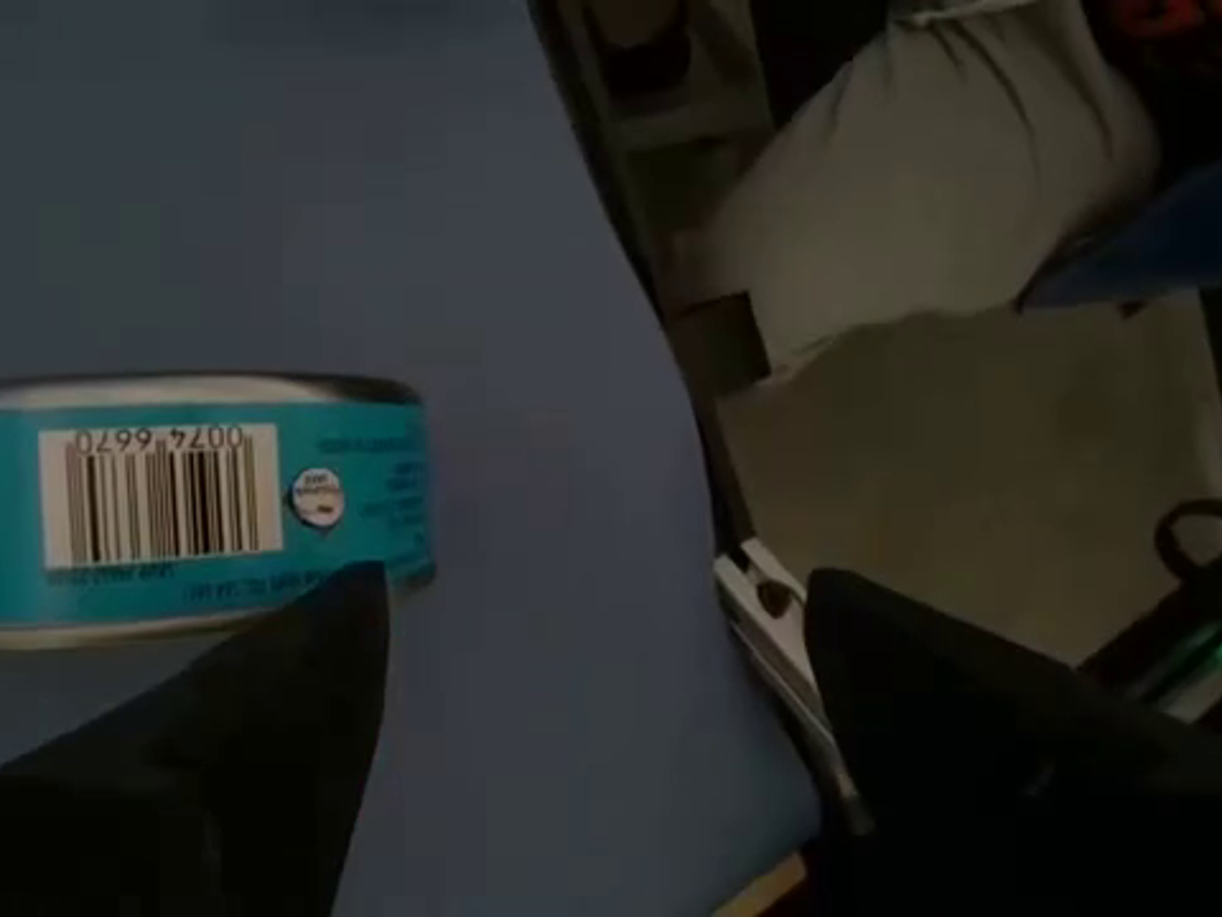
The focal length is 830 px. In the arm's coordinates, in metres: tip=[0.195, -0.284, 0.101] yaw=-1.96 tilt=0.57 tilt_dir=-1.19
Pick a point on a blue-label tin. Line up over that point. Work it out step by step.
Blue-label tin: pixel (151, 505)
Where the gripper would land: (396, 557)
Offset right in the picture ~ -0.056 m
Offset up in the picture ~ 0.015 m
Picture right, in the arm's axes = (cos(yaw), sin(yaw)) = (cos(-1.96), sin(-1.96)) = (-0.379, -0.925)
Picture up, in the arm's axes = (-sin(yaw), cos(yaw)) = (0.925, -0.379)
Move = offset right * picture right + offset up * picture up = -0.056 * (-0.379, -0.925) + 0.015 * (0.925, -0.379) = (0.035, 0.046) m
Target = tip + move = (0.195, -0.284) + (0.035, 0.046) = (0.230, -0.238) m
Length of the move = sqrt(0.035**2 + 0.046**2) = 0.058 m
Lined up already (within 0.02 m)? 0.058 >= 0.02, so no
